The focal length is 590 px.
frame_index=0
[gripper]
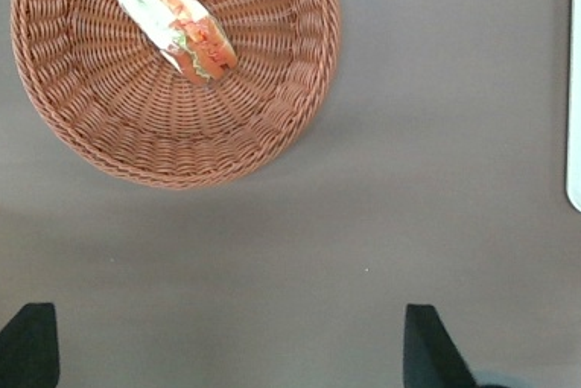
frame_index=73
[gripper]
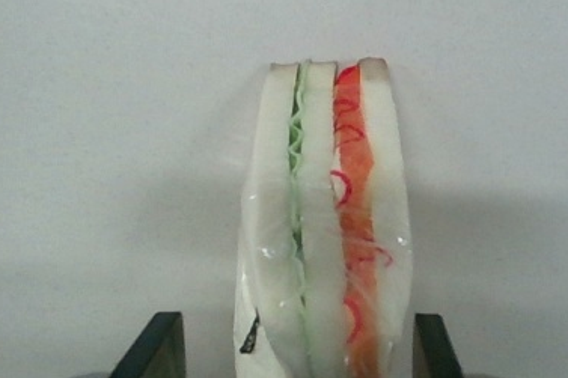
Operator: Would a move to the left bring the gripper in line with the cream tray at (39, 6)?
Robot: Yes
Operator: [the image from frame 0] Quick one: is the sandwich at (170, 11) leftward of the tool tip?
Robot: Yes
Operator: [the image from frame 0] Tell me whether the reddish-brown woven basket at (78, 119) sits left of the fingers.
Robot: Yes
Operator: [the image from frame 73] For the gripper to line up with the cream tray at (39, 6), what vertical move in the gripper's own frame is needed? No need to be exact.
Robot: In the eye-in-hand camera, the up/down gap between the gripper's aim and the cream tray at (39, 6) is 10 centimeters up.
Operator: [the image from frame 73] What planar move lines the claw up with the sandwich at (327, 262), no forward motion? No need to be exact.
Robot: In the plane normal to the approach direction, the tool must move to align with the sandwich at (327, 262) by 1 centimeter right and 2 centimeters up.
